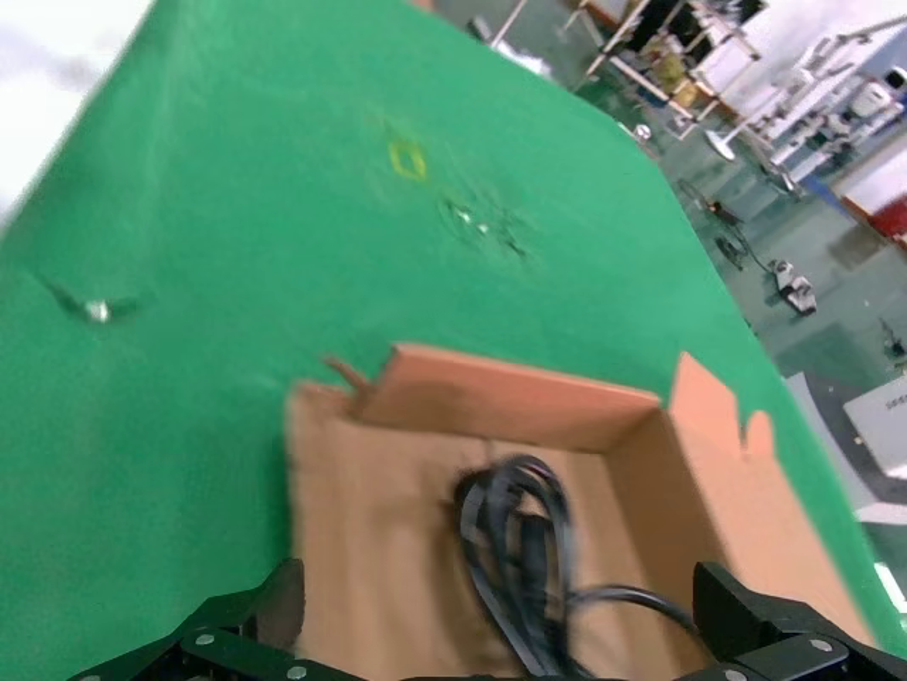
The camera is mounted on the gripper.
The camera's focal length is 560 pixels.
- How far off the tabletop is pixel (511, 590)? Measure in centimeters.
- 3.8 cm
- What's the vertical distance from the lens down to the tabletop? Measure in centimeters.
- 21.8 cm
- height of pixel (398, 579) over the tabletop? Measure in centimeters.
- 0.0 cm
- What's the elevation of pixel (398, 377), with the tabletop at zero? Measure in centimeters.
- 3.9 cm
